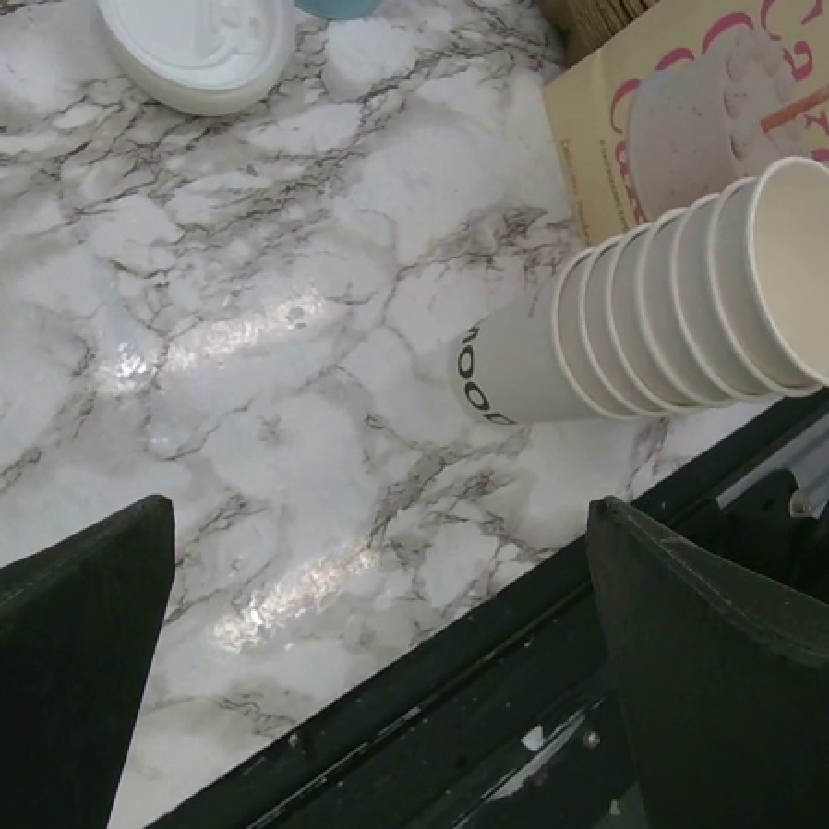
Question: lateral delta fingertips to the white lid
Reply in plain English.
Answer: My estimate is 9.5 cm left.

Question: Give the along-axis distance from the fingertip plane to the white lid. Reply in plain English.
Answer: 28.9 cm.

